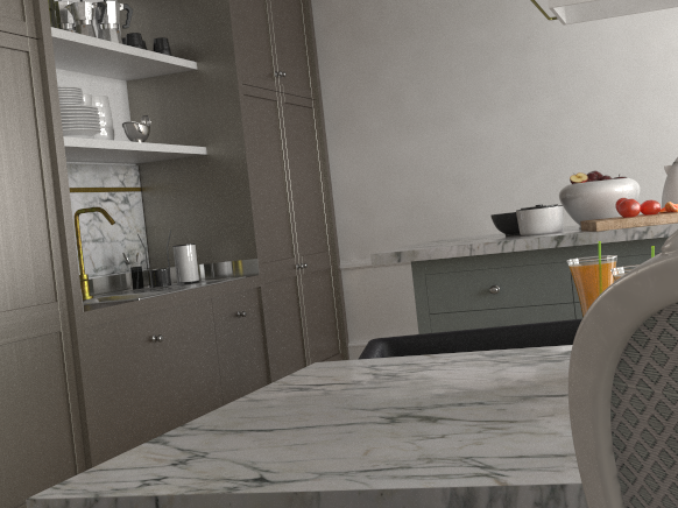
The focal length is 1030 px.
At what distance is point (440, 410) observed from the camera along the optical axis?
4.35ft

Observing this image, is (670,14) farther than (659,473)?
Yes

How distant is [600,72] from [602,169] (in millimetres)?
470

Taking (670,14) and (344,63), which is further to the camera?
(344,63)

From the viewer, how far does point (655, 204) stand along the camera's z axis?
10.5ft

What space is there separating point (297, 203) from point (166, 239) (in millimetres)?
738

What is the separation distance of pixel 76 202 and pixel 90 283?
1.09ft

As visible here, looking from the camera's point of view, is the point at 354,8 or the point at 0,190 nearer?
the point at 0,190

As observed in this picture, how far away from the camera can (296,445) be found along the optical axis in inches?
47.9

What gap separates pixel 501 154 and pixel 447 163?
0.92ft

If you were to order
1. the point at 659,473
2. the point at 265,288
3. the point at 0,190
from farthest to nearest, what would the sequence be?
the point at 265,288 → the point at 0,190 → the point at 659,473

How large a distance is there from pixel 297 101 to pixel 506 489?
4.34 metres

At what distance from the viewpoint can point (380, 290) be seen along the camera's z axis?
540 centimetres

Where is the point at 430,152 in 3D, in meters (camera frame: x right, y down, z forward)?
(0.47, -0.52, 5.26)

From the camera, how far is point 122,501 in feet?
3.52

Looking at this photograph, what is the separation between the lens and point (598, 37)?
495 centimetres

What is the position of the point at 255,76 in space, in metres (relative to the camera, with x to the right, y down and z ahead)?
(-0.38, -0.81, 4.71)

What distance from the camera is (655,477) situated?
1.90ft

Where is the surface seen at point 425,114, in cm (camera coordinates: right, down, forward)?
(44, -71, 526)

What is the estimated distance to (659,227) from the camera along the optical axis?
3.05 metres

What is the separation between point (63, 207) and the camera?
3164mm

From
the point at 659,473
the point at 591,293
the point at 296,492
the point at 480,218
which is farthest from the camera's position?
the point at 480,218

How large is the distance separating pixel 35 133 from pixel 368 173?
2.50 metres
